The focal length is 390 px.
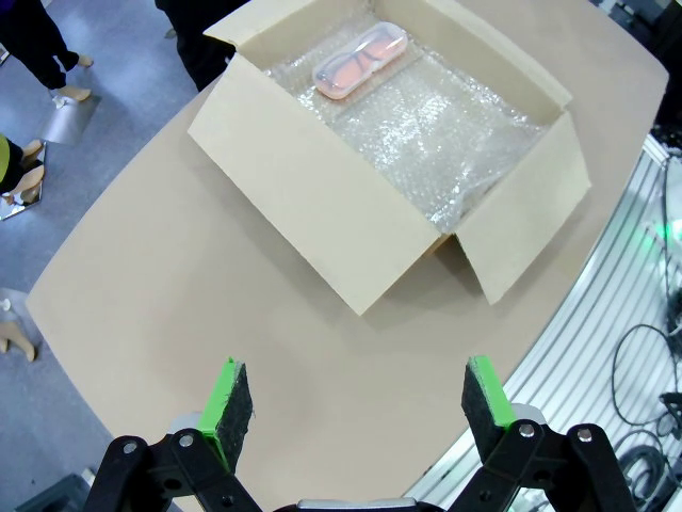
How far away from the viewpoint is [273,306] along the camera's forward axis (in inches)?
18.47

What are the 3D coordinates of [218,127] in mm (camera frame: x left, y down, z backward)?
(156, -172, -459)

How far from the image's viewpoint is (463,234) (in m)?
0.37

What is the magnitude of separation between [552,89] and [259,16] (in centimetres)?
42.0

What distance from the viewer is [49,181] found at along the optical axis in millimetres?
1487

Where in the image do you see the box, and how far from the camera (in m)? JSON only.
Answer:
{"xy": [321, 196], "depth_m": 0.421}

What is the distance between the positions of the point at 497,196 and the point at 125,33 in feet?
7.41

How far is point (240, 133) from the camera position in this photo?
448 mm

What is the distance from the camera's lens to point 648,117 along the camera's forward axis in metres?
0.53

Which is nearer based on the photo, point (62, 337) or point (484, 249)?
point (484, 249)

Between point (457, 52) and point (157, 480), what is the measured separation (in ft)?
1.92

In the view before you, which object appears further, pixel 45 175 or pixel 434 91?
pixel 45 175

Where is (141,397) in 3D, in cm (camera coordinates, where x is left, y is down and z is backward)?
(26.6, 18.0, -44.6)

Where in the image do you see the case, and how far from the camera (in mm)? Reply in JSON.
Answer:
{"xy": [361, 63], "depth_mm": 505}

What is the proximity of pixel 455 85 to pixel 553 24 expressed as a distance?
318 mm

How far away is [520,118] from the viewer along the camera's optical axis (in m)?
0.48

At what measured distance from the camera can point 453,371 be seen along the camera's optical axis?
45.1cm

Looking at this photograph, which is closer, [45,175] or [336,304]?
[336,304]

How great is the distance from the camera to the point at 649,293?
610 millimetres
